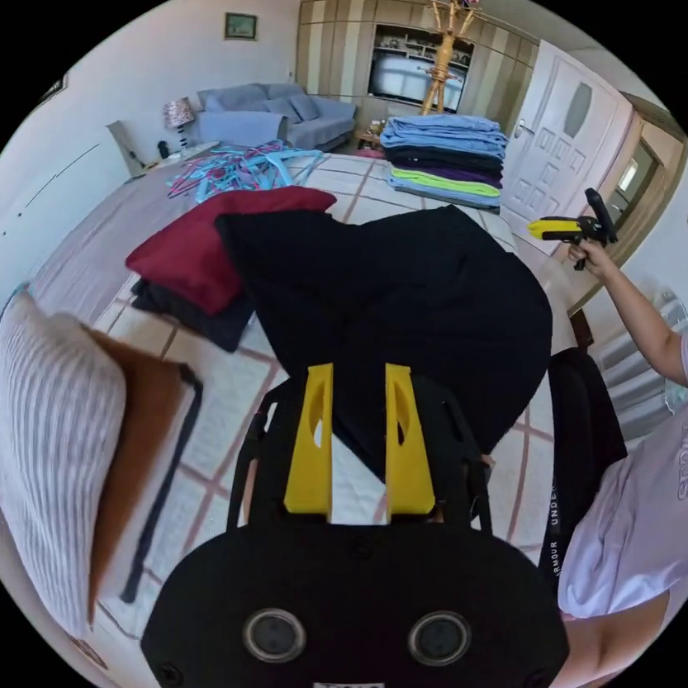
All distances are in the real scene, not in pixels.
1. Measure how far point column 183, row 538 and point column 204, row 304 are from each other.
361 mm.
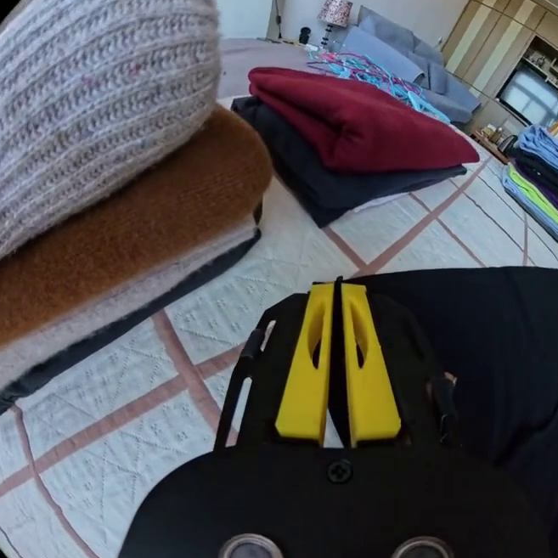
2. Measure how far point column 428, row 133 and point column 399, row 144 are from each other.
78 mm.
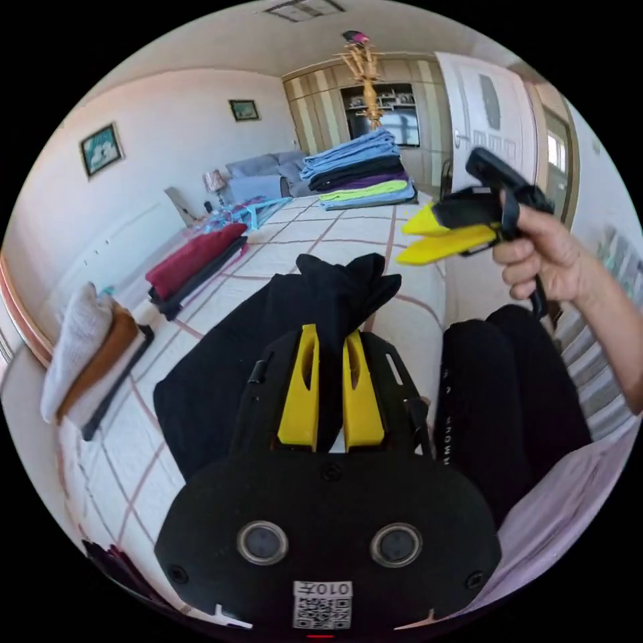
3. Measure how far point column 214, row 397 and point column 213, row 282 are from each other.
451 mm.
